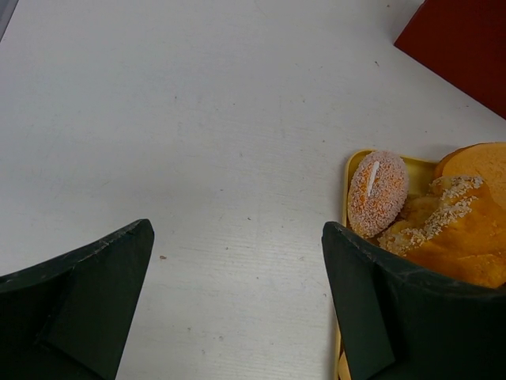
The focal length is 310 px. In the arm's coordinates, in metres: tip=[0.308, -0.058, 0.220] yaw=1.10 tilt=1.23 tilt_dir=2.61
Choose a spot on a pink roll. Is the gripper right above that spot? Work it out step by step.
Pink roll: pixel (377, 192)
Going straight down, the gripper lands at: (211, 269)
Gap right in the image ≈ 0.177 m
Gap up in the image ≈ 0.082 m
Image right, in the arm's axes = (cos(yaw), sin(yaw)) = (cos(1.10), sin(1.10)) = (0.454, 0.891)
Image up, in the arm's axes = (-sin(yaw), cos(yaw)) = (-0.891, 0.454)
Move = gap right × image right + gap up × image up = 0.177 × (0.454, 0.891) + 0.082 × (-0.891, 0.454) = (0.007, 0.195) m
New position = tip + move = (0.308, -0.058) + (0.007, 0.195) = (0.315, 0.137) m
Distance to move = √(0.007² + 0.195²) = 0.195 m
Lined up (within 0.02 m)? 0.195 ≥ 0.02, so no
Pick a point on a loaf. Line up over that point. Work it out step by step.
Loaf: pixel (458, 237)
Going straight down, the gripper lands at: (211, 269)
Gap right in the image ≈ 0.215 m
Gap up in the image ≈ 0.022 m
Image right, in the arm's axes = (cos(yaw), sin(yaw)) = (cos(1.10), sin(1.10)) = (0.454, 0.891)
Image up, in the arm's axes = (-sin(yaw), cos(yaw)) = (-0.891, 0.454)
Move = gap right × image right + gap up × image up = 0.215 × (0.454, 0.891) + 0.022 × (-0.891, 0.454) = (0.078, 0.202) m
New position = tip + move = (0.308, -0.058) + (0.078, 0.202) = (0.386, 0.144) m
Distance to move = √(0.078² + 0.202²) = 0.217 m
Lined up before the move (within 0.02 m)? 0.217 ≥ 0.02, so no
